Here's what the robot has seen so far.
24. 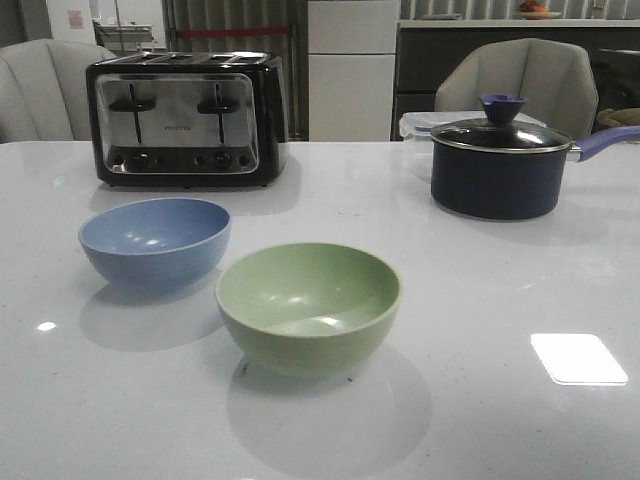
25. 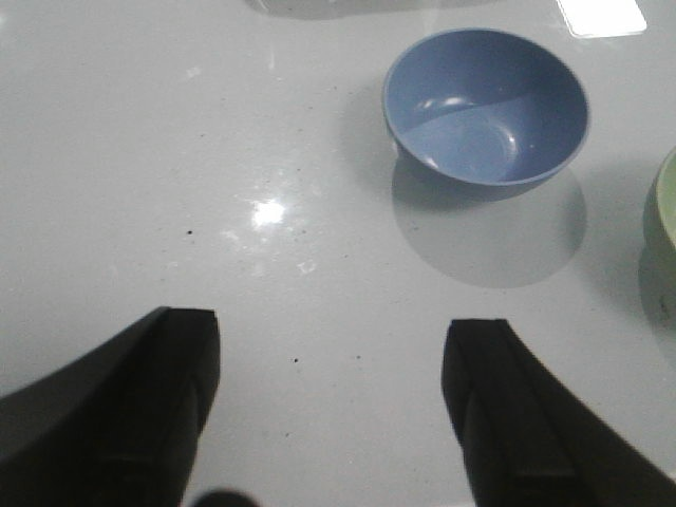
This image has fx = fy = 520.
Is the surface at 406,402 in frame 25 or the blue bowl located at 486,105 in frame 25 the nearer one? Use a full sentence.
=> Of the blue bowl located at 486,105 in frame 25 and the surface at 406,402 in frame 25, the one nearer the lens is the surface at 406,402 in frame 25.
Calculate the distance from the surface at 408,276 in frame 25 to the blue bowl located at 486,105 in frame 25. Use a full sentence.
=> A string stretched from the surface at 408,276 in frame 25 to the blue bowl located at 486,105 in frame 25 would measure 0.153 meters.
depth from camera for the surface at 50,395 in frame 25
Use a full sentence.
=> The camera is separated from the surface at 50,395 in frame 25 by 0.077 meters.
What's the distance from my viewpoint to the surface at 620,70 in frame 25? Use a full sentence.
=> The range from the camera to the surface at 620,70 in frame 25 is 0.427 meters.
